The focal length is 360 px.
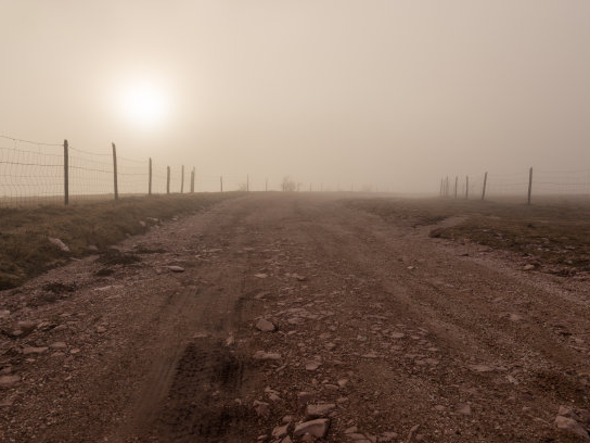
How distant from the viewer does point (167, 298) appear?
666 cm

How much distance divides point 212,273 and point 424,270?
16.6 feet

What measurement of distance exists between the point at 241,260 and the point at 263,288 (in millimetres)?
2379

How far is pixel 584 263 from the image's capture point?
880cm

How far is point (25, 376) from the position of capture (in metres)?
4.15

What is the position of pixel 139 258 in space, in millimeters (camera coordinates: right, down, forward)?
(-4058, 981, 9400)

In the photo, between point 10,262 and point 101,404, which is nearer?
point 101,404

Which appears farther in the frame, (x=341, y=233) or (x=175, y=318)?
(x=341, y=233)

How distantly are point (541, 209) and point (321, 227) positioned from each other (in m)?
19.6

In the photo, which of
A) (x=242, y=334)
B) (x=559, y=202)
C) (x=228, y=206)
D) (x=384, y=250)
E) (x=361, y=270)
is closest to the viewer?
(x=242, y=334)

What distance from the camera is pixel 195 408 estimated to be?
11.8ft

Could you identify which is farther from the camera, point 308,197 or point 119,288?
point 308,197

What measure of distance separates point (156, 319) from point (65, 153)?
13.4 m

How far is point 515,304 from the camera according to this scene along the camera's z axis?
6.33m

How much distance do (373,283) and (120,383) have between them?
5.07 meters

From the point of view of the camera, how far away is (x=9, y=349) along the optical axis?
476cm

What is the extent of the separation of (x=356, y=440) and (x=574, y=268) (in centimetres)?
827

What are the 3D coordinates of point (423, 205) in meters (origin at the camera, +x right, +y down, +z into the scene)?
(9.86, -1.19, 27.27)

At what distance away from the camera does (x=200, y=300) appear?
6.57m

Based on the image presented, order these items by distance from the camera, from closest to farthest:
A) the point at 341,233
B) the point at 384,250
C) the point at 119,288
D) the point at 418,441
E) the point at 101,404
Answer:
the point at 418,441 → the point at 101,404 → the point at 119,288 → the point at 384,250 → the point at 341,233

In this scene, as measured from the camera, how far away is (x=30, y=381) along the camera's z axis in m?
4.04

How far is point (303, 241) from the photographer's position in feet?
38.8

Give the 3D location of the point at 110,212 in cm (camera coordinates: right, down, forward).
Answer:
(-733, -36, 1430)
